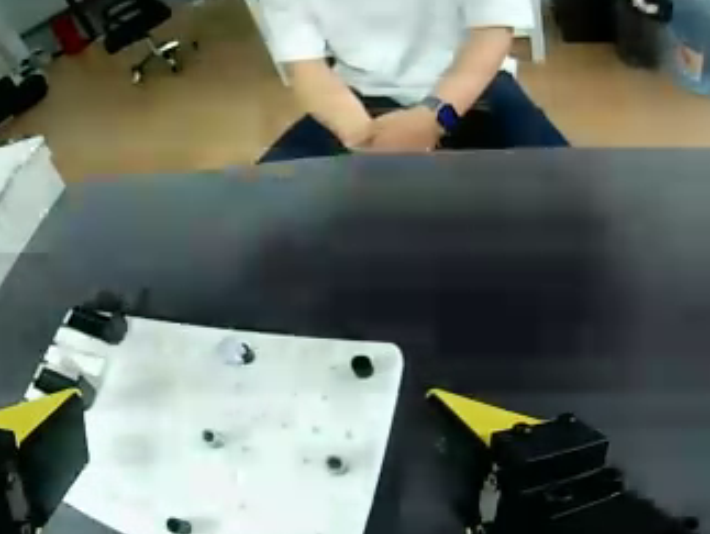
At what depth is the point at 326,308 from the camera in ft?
1.039

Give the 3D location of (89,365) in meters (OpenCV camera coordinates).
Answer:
(-0.208, 0.083, 0.323)

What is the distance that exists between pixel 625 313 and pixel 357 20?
27.73 inches

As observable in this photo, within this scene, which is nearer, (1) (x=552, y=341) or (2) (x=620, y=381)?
(2) (x=620, y=381)

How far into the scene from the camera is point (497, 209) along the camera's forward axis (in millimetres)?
332

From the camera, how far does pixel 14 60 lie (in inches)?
139.03

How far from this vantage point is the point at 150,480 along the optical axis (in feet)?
0.835

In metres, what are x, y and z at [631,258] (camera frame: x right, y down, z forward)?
(0.191, -0.003, 0.278)

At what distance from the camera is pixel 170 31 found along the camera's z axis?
10.454 feet

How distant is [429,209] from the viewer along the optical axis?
349 millimetres

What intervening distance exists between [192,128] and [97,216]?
1784 millimetres

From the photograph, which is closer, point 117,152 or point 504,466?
point 504,466

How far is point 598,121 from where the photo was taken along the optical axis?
1.454 meters

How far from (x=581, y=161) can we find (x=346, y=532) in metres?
0.312

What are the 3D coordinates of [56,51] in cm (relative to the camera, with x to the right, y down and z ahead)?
(-304.7, -226.9, 374.9)

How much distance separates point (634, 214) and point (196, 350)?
0.331 metres

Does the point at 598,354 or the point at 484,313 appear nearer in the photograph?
the point at 598,354

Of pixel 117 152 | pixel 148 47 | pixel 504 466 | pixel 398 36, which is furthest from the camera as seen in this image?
pixel 148 47

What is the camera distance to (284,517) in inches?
8.96

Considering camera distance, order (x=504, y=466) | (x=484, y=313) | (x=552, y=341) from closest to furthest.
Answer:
(x=504, y=466) → (x=552, y=341) → (x=484, y=313)

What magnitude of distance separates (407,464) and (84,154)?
2.640 m

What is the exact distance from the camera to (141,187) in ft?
1.559

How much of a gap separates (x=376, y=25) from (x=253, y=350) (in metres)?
0.678
